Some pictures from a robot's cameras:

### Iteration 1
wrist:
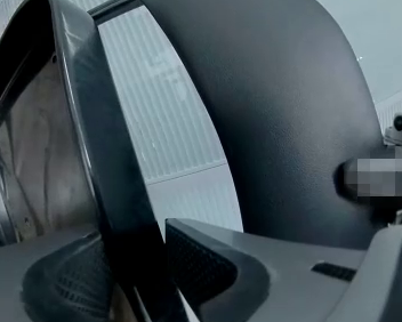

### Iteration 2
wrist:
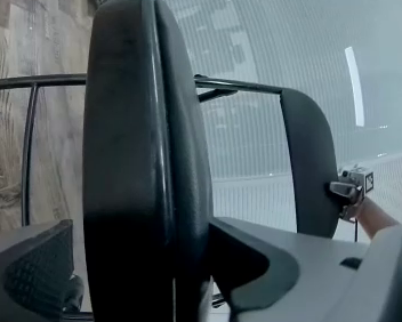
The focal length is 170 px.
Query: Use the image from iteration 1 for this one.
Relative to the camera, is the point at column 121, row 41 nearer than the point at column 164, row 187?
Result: yes
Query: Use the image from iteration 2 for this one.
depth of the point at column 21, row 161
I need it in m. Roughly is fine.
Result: approx. 0.26m
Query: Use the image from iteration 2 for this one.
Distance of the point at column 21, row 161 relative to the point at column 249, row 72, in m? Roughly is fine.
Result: approx. 0.99m
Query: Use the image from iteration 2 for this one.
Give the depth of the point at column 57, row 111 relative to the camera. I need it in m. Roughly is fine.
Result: approx. 0.38m
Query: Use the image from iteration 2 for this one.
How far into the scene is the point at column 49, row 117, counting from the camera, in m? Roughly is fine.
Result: approx. 0.35m
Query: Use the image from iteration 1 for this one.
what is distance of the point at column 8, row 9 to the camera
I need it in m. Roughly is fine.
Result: approx. 0.26m
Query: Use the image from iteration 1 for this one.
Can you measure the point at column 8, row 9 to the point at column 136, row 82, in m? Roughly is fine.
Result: approx. 0.78m
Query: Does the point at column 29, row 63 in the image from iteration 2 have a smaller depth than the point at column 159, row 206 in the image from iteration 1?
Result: yes
